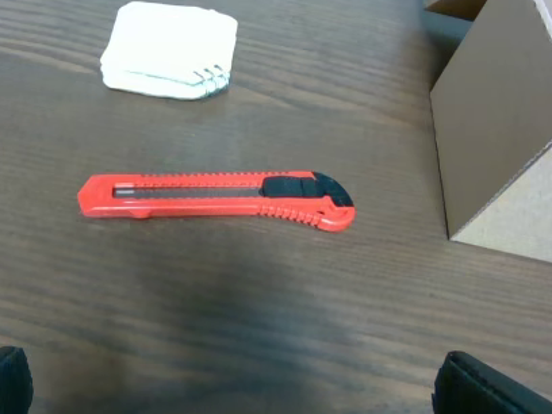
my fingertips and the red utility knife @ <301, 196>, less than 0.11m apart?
no
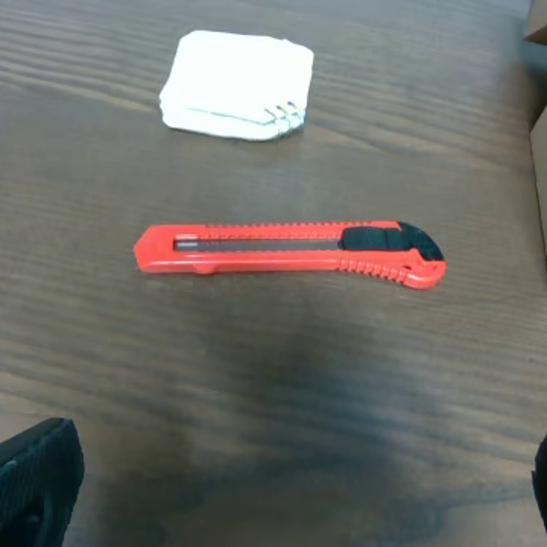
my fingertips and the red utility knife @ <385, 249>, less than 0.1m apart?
no
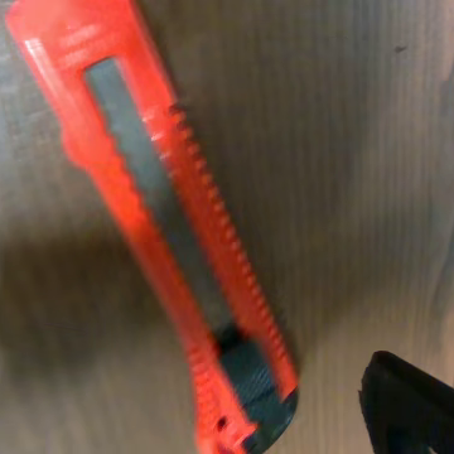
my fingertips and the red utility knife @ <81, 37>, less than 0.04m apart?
no
